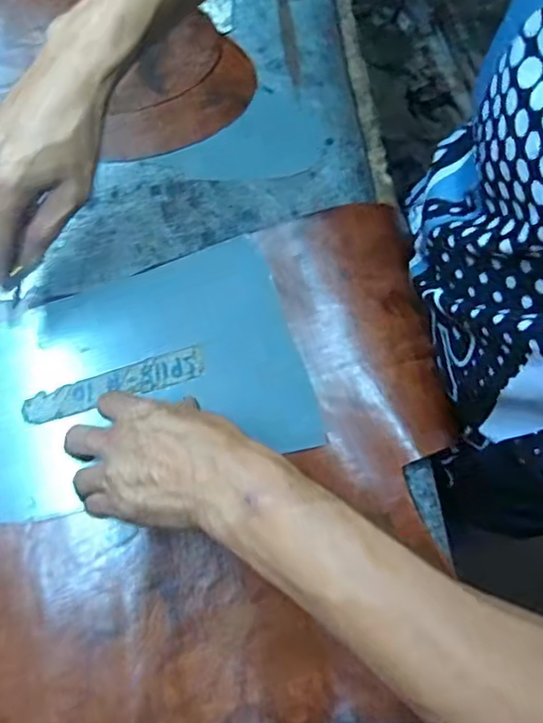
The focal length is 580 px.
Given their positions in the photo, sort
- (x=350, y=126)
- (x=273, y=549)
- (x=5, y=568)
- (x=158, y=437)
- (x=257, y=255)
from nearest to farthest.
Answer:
(x=273, y=549), (x=158, y=437), (x=5, y=568), (x=257, y=255), (x=350, y=126)

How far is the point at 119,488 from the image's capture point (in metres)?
0.34

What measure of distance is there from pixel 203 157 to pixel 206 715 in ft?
1.41

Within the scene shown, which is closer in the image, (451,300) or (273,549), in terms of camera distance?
(273,549)

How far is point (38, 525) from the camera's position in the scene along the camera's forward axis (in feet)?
1.32

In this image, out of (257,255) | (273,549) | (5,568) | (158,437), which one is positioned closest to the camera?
(273,549)

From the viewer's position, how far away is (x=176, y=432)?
337 millimetres

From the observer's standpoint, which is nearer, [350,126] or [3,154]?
[3,154]

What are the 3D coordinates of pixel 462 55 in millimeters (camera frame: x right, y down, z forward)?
(499, -854, 1657)

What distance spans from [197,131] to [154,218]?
93mm

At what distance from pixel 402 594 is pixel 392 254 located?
27.7 cm

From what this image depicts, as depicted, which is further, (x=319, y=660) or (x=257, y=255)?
(x=257, y=255)

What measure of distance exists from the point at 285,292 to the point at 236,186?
0.11 metres

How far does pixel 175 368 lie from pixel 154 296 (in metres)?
0.06

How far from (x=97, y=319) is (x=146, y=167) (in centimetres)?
14.7

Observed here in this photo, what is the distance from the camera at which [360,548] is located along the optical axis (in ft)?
0.93

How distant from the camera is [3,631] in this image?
1.248 ft

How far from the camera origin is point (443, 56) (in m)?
1.66

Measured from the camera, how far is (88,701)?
0.38 meters

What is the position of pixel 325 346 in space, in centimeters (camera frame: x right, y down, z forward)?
(3.5, -1.5, 45.9)

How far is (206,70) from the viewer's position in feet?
1.68

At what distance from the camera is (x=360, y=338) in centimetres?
45.5

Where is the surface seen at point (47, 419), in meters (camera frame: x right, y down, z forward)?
(-0.175, 0.043, 0.421)
